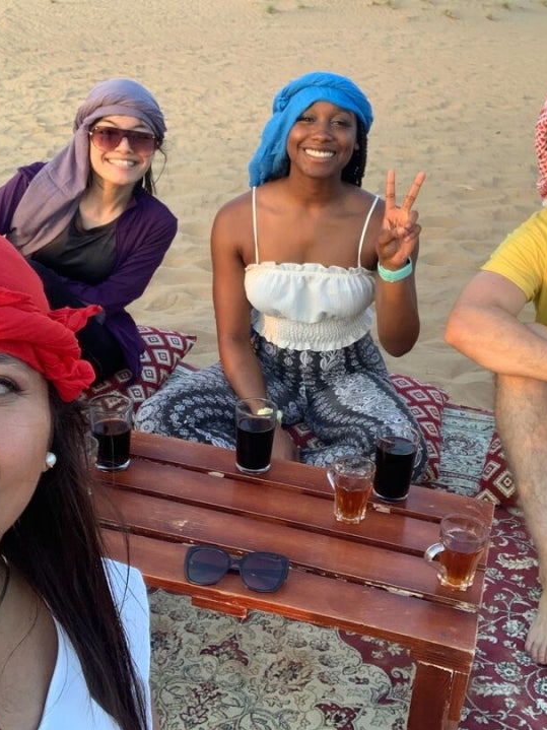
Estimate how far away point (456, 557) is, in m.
2.004
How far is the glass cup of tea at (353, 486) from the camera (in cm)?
221.7
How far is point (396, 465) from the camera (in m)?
2.350
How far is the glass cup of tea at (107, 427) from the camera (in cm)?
242.2
